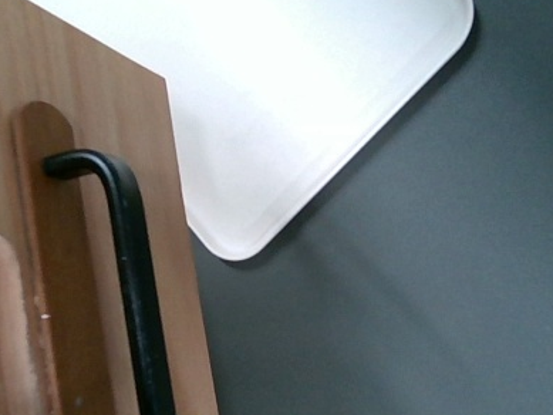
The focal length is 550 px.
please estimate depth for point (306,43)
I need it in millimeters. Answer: 438 mm
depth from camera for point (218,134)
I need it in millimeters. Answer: 460 mm
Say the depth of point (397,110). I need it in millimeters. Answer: 410 mm
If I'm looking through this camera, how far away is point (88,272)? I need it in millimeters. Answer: 197 mm
